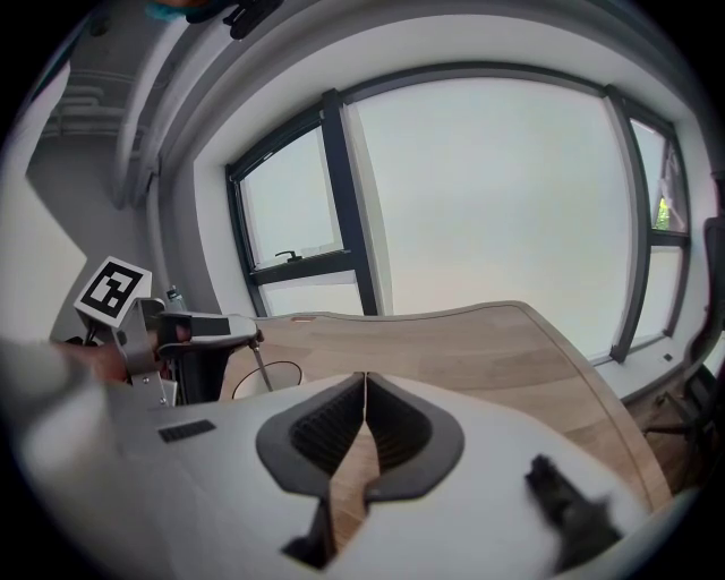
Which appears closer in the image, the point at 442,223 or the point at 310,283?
the point at 442,223

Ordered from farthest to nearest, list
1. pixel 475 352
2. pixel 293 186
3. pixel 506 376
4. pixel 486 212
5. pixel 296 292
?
pixel 296 292
pixel 293 186
pixel 486 212
pixel 475 352
pixel 506 376

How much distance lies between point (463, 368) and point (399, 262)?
2.133 feet

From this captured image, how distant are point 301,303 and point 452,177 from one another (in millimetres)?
1110

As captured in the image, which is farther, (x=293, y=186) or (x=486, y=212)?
(x=293, y=186)

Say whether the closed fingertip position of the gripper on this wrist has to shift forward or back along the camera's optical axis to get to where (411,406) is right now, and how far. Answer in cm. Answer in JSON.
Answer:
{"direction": "back", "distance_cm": 3.8}

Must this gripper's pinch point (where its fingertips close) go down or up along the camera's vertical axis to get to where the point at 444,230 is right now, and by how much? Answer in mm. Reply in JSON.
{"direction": "up", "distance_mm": 317}

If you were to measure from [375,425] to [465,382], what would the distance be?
18.7 centimetres

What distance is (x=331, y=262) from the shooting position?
89.4cm

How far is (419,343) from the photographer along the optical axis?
12.98 inches

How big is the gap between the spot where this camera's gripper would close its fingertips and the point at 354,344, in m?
0.28

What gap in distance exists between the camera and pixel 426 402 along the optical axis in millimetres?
71

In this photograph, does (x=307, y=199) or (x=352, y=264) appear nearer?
(x=352, y=264)

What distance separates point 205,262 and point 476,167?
1590 mm

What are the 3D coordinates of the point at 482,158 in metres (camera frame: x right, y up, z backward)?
(0.517, 0.578, -0.557)

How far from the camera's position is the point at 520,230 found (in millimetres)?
590

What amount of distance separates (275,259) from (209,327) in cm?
109.9

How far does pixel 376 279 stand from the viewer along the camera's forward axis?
0.83 m

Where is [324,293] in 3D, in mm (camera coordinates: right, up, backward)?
(-244, -32, -1019)

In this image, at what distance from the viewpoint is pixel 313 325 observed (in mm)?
516

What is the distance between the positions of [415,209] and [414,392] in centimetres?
80.3

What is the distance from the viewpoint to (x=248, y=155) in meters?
0.88

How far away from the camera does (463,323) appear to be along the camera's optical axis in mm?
360

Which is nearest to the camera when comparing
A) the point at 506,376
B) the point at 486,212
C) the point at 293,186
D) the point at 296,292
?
the point at 506,376

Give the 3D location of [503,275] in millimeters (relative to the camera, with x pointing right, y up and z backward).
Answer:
(650, 60, -673)

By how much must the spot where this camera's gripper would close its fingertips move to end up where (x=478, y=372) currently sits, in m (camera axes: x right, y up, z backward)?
(0.180, -0.074, -0.111)

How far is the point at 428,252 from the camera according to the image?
769 millimetres
